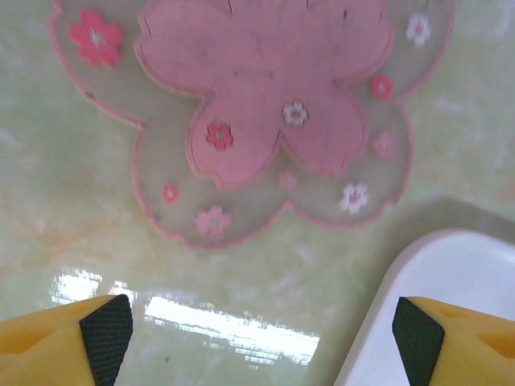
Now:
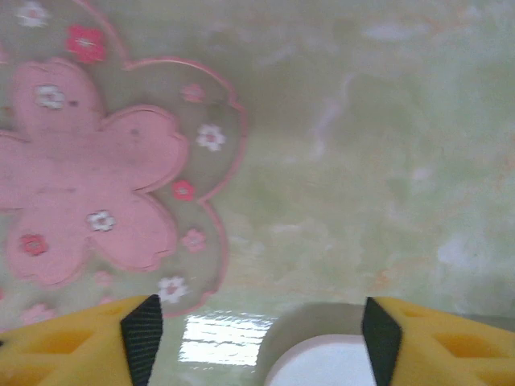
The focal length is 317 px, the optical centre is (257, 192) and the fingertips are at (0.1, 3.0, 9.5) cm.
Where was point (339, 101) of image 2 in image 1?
out of view
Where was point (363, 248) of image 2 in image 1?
[508, 149]
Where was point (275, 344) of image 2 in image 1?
[400, 234]
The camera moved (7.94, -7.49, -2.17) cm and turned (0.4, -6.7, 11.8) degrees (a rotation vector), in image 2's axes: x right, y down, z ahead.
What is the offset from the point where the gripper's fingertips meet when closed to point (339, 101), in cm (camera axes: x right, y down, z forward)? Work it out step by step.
Same point in image 1: out of view, so can't triangulate
Estimated depth: about 14.6 cm
Right of the camera = (x - centre x) * depth / focal length = (339 - 257) * 14.6 / 317 = 3.8 cm
Down from the camera = (y - centre y) * depth / focal length = (101 - 192) * 14.6 / 317 = -4.2 cm
Offset = (right, down, depth) - fingertips = (3.8, -4.2, 14.6) - (0.1, 3.0, 9.5) = (3.7, -7.2, 5.1) cm
Between the fingers? no
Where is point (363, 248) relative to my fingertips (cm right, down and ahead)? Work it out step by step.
Same point in image 1: (508, 149)
Lens distortion: small
Without the rotation = (508, 149) rotated by (-0.4, 6.7, -11.8) degrees = (558, 87)
Disparity in x = 558 - 363 = 195 px
Pixels from centre = 558 - 257 = 301 px
Depth = (focal length * move right - pixels from centre * move ahead) / disparity = (317 * 7.94 - 301 * (-2.17)) / 195 = (2516.98 - (-653.17)) / 195 = 3170.15 / 195 = 16.3 cm
Right of the camera = (x - centre x) * depth / focal length = (363 - 257) * 16.3 / 317 = 5.5 cm
Down from the camera = (y - centre y) * depth / focal length = (248 - 192) * 16.3 / 317 = 2.9 cm
Offset = (right, down, depth) - fingertips = (5.5, 2.9, 16.3) - (0.1, 3.0, 9.5) = (5.4, -0.1, 6.8) cm
Between the fingers? no
